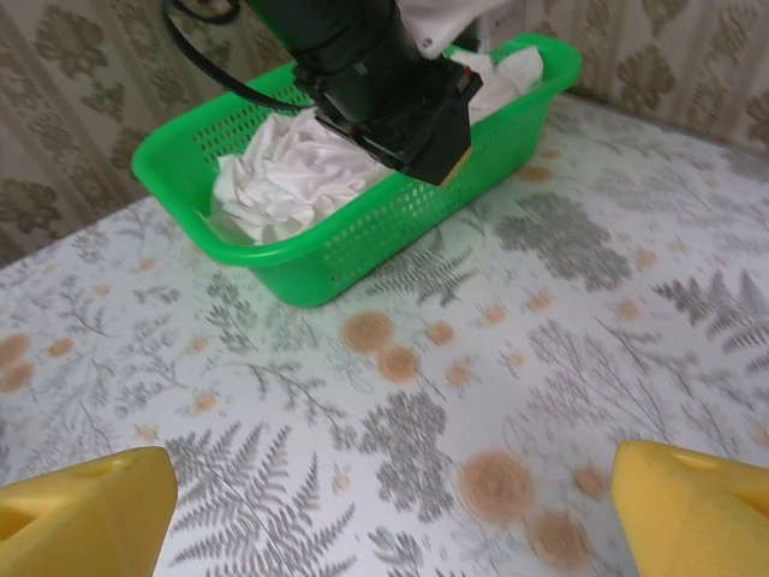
Q: To come in line with the stationary gripper, must the white cloth at [297, 173] move to the left? (yes/no)
A: no
Q: Measured from the basket at [310, 267], is the white cloth at [297, 173] up or down in the camera frame?
A: up
Q: Is it true that advancing the gripper 10 cm would make its fingertips overshoot the basket at [310, 267]? (yes/no)
A: no
Q: Would a 70 cm forward shift leave the gripper's fingertips beyond the white cloth at [297, 173]? (yes/no)
A: yes
Q: Going sideways, which direction moves the gripper toward the basket at [310, 267]: right or left?
A: left
